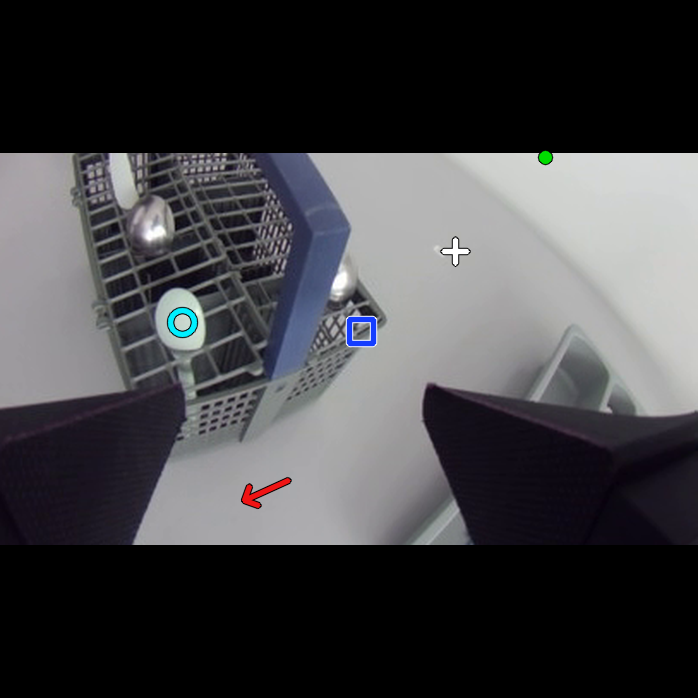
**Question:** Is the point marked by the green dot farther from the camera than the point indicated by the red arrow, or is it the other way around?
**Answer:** The point marked by the green dot, it's more distant.

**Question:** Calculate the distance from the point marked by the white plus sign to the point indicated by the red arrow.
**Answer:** Somewhere around 409 mm.

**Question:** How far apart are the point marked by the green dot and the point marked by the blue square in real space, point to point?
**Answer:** My estimate is 581 mm.

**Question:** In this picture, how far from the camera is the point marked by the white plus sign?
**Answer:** Estimated at 508 mm.

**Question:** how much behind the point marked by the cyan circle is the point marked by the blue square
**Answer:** I'd say 75 mm.

